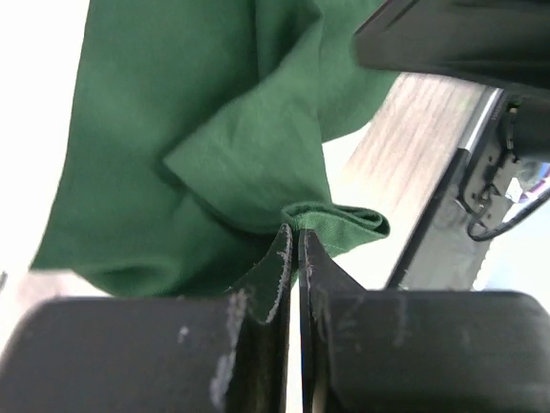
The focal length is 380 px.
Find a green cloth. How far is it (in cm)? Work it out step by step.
Position in the image: (220, 74)
Endpoints: (70, 123), (360, 126)
Apparent size = sqrt((360 - 70)^2 + (126 - 123)^2) = 290 px
True size: about 15.2 cm
Depth = focal length * true size / apparent size = 380 * 15.2 / 290 = 19.9 cm
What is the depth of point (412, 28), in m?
0.110
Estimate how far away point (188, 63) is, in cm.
17.3
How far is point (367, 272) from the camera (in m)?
0.283
